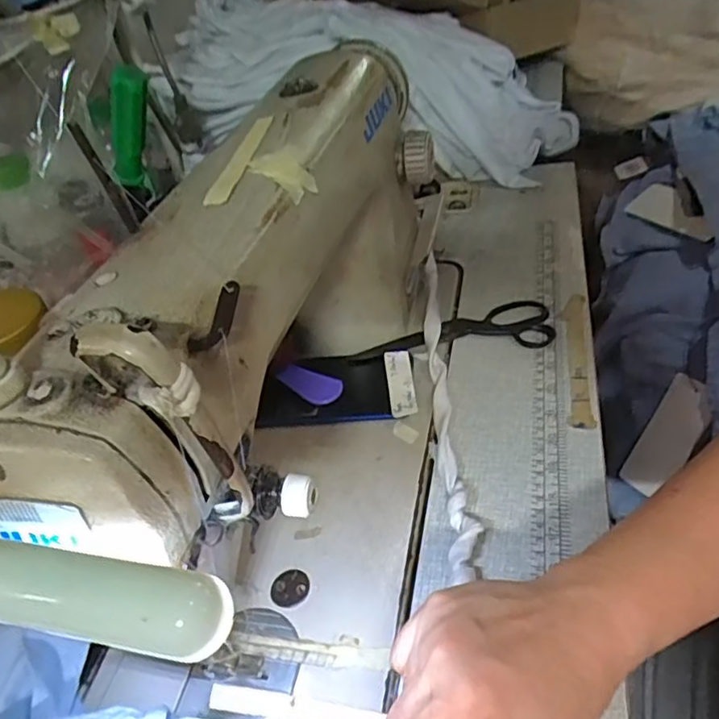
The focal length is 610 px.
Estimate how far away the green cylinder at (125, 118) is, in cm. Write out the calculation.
Opposite edges: (128, 64), (128, 186)
Actual size ≈ 8.9 cm
Apparent size = 186 − 64 = 122 px
Distance = focal length × actual size / apparent size = 610 × 8.9 / 122 = 44.5 cm
